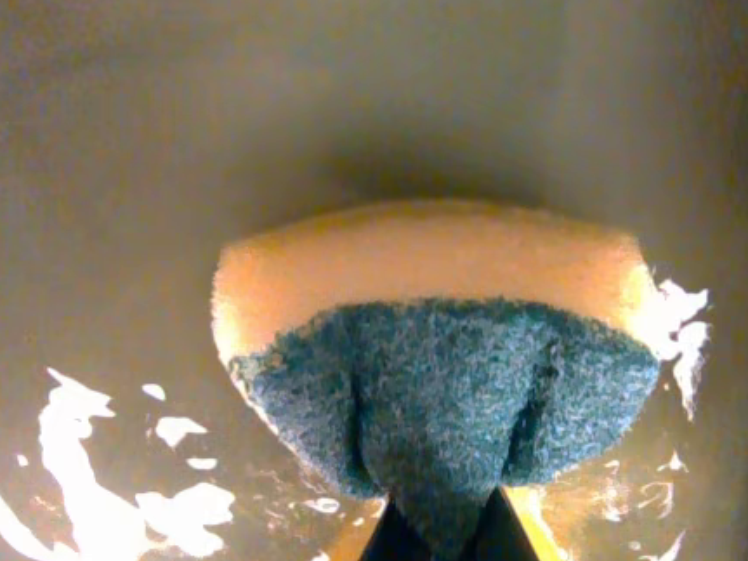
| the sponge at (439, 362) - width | 5.0 cm |
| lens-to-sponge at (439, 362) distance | 7.1 cm |
